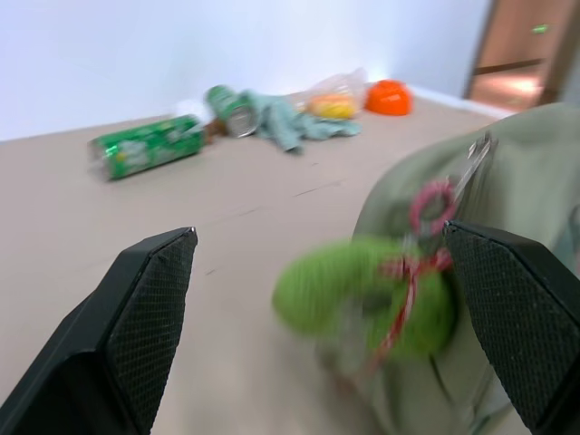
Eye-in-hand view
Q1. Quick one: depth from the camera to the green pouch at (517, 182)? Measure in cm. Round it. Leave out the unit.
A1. 13

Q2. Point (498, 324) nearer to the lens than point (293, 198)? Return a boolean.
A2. true

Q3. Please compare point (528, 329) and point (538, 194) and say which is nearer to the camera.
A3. point (528, 329)

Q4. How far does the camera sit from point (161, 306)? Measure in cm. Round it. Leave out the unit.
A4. 8

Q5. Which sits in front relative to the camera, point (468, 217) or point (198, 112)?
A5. point (468, 217)

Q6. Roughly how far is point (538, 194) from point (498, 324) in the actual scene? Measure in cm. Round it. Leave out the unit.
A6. 8

